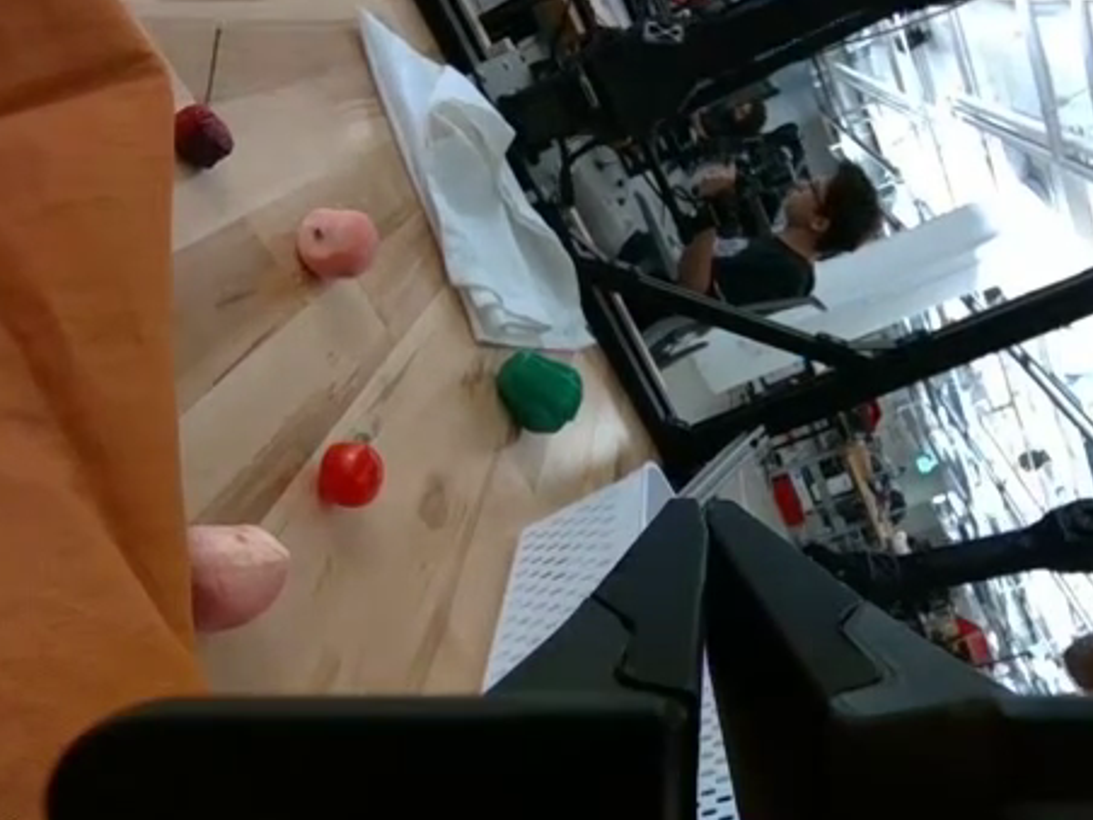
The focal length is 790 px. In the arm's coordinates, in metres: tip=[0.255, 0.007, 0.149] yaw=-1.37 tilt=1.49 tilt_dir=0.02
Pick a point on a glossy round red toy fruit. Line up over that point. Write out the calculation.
Glossy round red toy fruit: pixel (351, 472)
Spot straight below the gripper: (11, 794)
Gap right in the picture: about 0.042 m
Gap up in the picture: about 0.161 m
Picture right, in the arm's axes = (cos(yaw), sin(yaw)) = (cos(-1.37), sin(-1.37)) = (0.199, -0.980)
Picture up, in the arm's axes = (-sin(yaw), cos(yaw)) = (0.980, 0.199)
Move = gap right * picture right + gap up * picture up = 0.042 * (0.199, -0.980) + 0.161 * (0.980, 0.199) = (0.166, -0.009) m
Target = tip + move = (0.255, 0.007) + (0.166, -0.009) = (0.421, -0.002) m
Length of the move = sqrt(0.166^2 + (-0.009)^2) = 0.166 m
Lined up before the move (within 0.02 m)? 0.166 >= 0.02, so no
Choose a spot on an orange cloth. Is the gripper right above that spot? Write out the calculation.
Orange cloth: pixel (27, 613)
Spot straight below the gripper: (11, 794)
Gap right in the picture: about -0.020 m (measured parallel to the ground, though from here the point appears right of the landing spot)
Gap up in the picture: about 0.027 m
Picture right, in the arm's axes = (cos(yaw), sin(yaw)) = (cos(-1.37), sin(-1.37)) = (0.199, -0.980)
Picture up, in the arm's axes = (-sin(yaw), cos(yaw)) = (0.980, 0.199)
Move = gap right * picture right + gap up * picture up = -0.020 * (0.199, -0.980) + 0.027 * (0.980, 0.199) = (0.022, 0.025) m
Target = tip + move = (0.255, 0.007) + (0.022, 0.025) = (0.277, 0.032) m
Length of the move = sqrt(0.022^2 + 0.025^2) = 0.033 m
Lined up (within 0.02 m)? 0.033 >= 0.02, so no
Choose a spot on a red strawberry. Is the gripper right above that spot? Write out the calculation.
Red strawberry: pixel (206, 141)
Spot straight below the gripper: (11, 794)
Gap right in the picture: about -0.082 m (measured parallel to the ground, though from here the point appears right of the landing spot)
Gap up in the picture: about 0.215 m
Picture right, in the arm's axes = (cos(yaw), sin(yaw)) = (cos(-1.37), sin(-1.37)) = (0.199, -0.980)
Picture up, in the arm's axes = (-sin(yaw), cos(yaw)) = (0.980, 0.199)
Move = gap right * picture right + gap up * picture up = -0.082 * (0.199, -0.980) + 0.215 * (0.980, 0.199) = (0.194, 0.123) m
Target = tip + move = (0.255, 0.007) + (0.194, 0.123) = (0.449, 0.130) m
Length of the move = sqrt(0.194^2 + 0.123^2) = 0.230 m
Lined up (within 0.02 m)? 0.230 >= 0.02, so no
